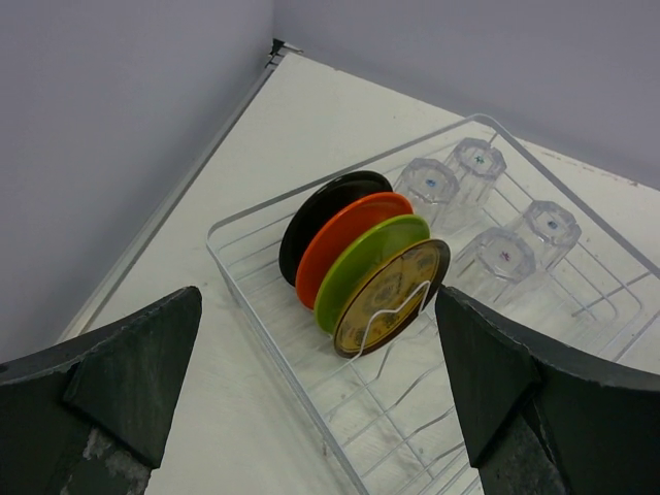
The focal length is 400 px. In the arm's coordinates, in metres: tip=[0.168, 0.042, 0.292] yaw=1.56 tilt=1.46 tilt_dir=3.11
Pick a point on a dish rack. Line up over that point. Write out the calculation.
Dish rack: pixel (382, 411)
Going straight down, the gripper lands at: (270, 447)
Offset right in the image ~ 0.111 m
Offset up in the image ~ 0.036 m
Image right, in the arm's axes = (cos(yaw), sin(yaw)) = (cos(1.56), sin(1.56)) = (0.011, 1.000)
Image up, in the arm's axes = (-sin(yaw), cos(yaw)) = (-1.000, 0.011)
Move = offset right * image right + offset up * image up = 0.111 * (0.011, 1.000) + 0.036 * (-1.000, 0.011) = (-0.035, 0.111) m
New position = tip + move = (0.168, 0.042) + (-0.035, 0.111) = (0.133, 0.153) m
Distance to move = sqrt((-0.035)**2 + 0.111**2) = 0.116 m
Already lined up (within 0.02 m)? 0.116 >= 0.02, so no
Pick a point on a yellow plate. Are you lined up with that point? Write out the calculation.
Yellow plate: pixel (423, 262)
Going straight down, the gripper lands at: (270, 447)
Offset right in the image ~ 0.125 m
Offset up in the image ~ 0.146 m
Image right, in the arm's axes = (cos(yaw), sin(yaw)) = (cos(1.56), sin(1.56)) = (0.011, 1.000)
Image up, in the arm's axes = (-sin(yaw), cos(yaw)) = (-1.000, 0.011)
Move = offset right * image right + offset up * image up = 0.125 * (0.011, 1.000) + 0.146 * (-1.000, 0.011) = (-0.145, 0.127) m
New position = tip + move = (0.168, 0.042) + (-0.145, 0.127) = (0.023, 0.169) m
Distance to move = sqrt((-0.145)**2 + 0.127**2) = 0.193 m
Lined up (within 0.02 m)? 0.193 >= 0.02, so no
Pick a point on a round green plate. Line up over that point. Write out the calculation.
Round green plate: pixel (397, 232)
Going straight down, the gripper lands at: (270, 447)
Offset right in the image ~ 0.096 m
Offset up in the image ~ 0.166 m
Image right, in the arm's axes = (cos(yaw), sin(yaw)) = (cos(1.56), sin(1.56)) = (0.011, 1.000)
Image up, in the arm's axes = (-sin(yaw), cos(yaw)) = (-1.000, 0.011)
Move = offset right * image right + offset up * image up = 0.096 * (0.011, 1.000) + 0.166 * (-1.000, 0.011) = (-0.165, 0.098) m
New position = tip + move = (0.168, 0.042) + (-0.165, 0.098) = (0.003, 0.140) m
Distance to move = sqrt((-0.165)**2 + 0.098**2) = 0.192 m
Already lined up (within 0.02 m)? 0.192 >= 0.02, so no
